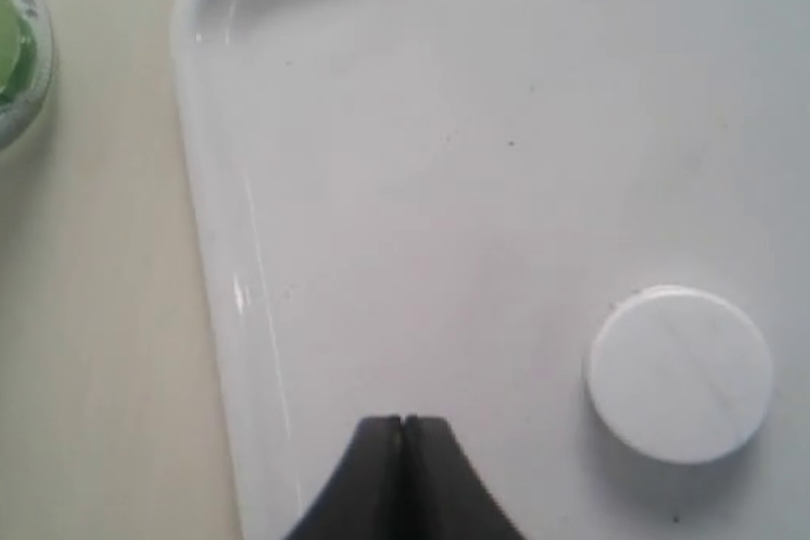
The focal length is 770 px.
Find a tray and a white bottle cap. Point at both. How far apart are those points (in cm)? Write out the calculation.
Tray: at (465, 135), depth ≈ 19.7 cm
White bottle cap: at (678, 368), depth ≈ 17.3 cm
Difference across the image ≈ 7.2 cm
Depth difference = 19.7 − 17.3 = 2.4 cm
Distance = √(difference across the image² + depth difference²) = √(7.2² + 2.4²) = 7.6 cm
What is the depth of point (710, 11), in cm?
18.5
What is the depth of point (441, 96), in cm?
19.8
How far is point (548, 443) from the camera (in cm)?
18.9
